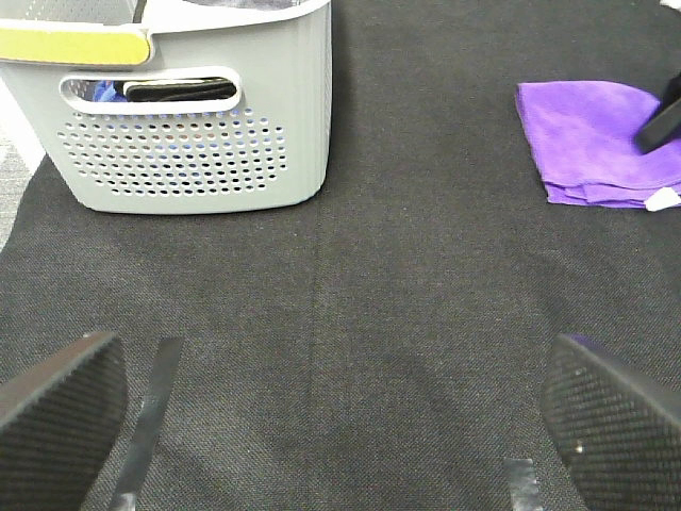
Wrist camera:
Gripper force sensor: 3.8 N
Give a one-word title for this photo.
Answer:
Laundry
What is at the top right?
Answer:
A folded purple cloth
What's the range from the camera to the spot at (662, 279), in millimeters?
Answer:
About 408 mm
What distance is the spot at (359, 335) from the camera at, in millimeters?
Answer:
About 389 mm
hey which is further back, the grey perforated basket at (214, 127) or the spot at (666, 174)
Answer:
The spot at (666, 174)
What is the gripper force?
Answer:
The gripper force is 3.8 N.
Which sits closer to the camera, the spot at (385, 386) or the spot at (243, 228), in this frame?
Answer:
The spot at (385, 386)
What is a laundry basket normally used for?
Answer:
It is used for holding and carrying clothes or linens.
